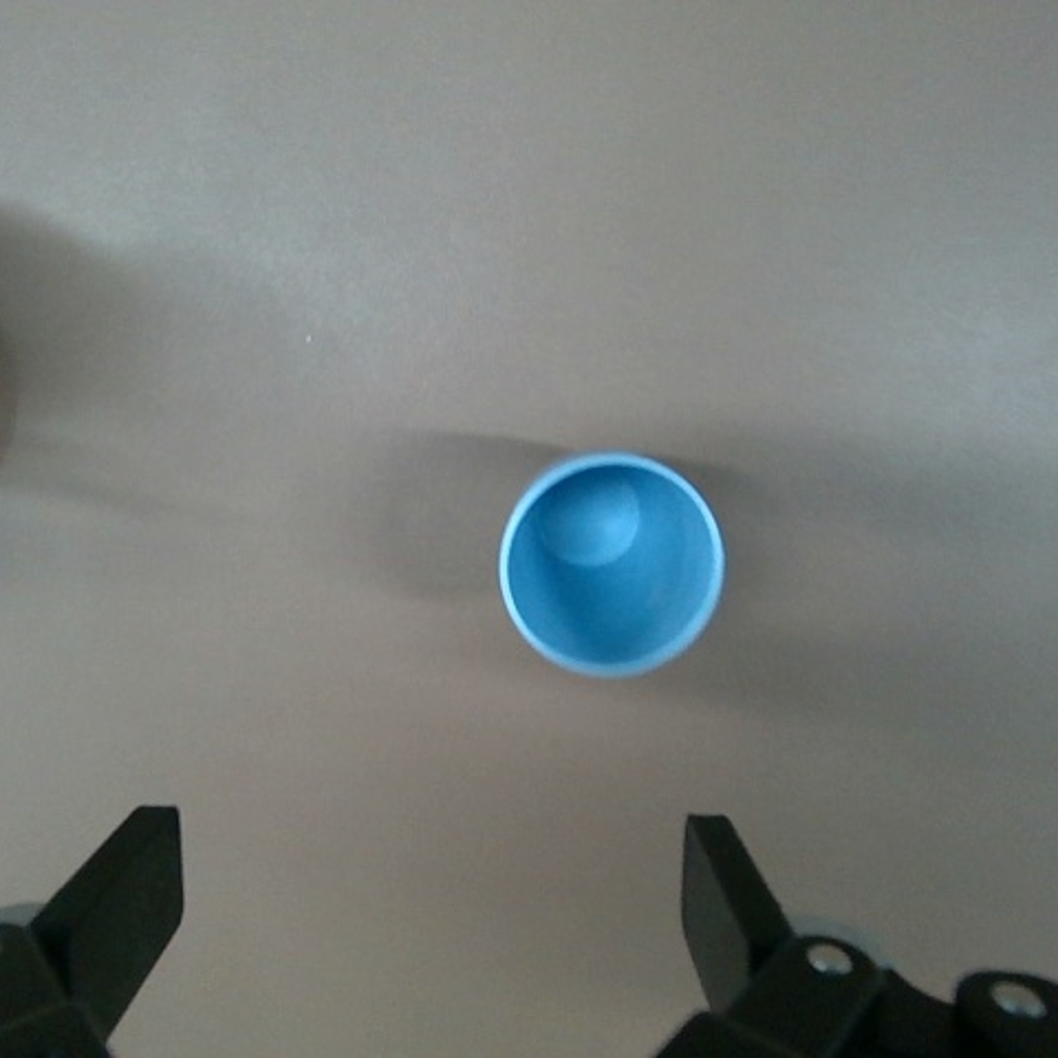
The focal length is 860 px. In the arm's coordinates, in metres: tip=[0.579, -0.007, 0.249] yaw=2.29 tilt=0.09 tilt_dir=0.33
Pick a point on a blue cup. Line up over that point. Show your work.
Blue cup: at (609, 549)
Spot straight below the gripper: (483, 580)
Gap right in the image ~ 0.060 m
Gap up in the image ~ 0.014 m
Image right, in the arm's axes = (cos(yaw), sin(yaw)) = (cos(2.29), sin(2.29)) = (-0.659, 0.752)
Image up, in the arm's axes = (-sin(yaw), cos(yaw)) = (-0.752, -0.659)
Move = gap right * image right + gap up * image up = 0.060 * (-0.659, 0.752) + 0.014 * (-0.752, -0.659) = (-0.050, 0.036) m
Goal = tip + move = (0.579, -0.007) + (-0.050, 0.036) = (0.529, 0.029) m
Length of the move = sqrt((-0.050)**2 + 0.036**2) = 0.062 m
Lined up already (within 0.02 m)? 0.062 >= 0.02, so no
